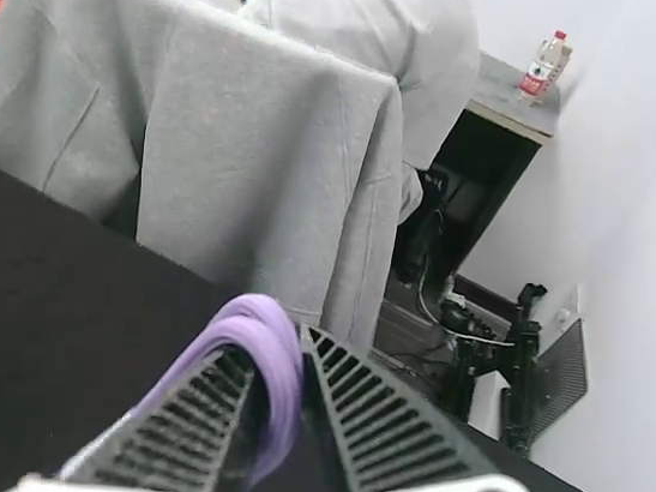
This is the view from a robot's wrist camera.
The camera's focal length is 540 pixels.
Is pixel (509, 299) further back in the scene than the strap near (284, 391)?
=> Yep.
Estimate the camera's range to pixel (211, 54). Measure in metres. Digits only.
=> 0.614
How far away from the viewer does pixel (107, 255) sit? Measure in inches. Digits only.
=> 22.6
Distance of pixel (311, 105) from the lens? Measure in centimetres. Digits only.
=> 63.4
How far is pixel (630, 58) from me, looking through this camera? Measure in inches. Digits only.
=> 63.0
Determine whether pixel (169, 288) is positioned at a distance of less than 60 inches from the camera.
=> Yep.
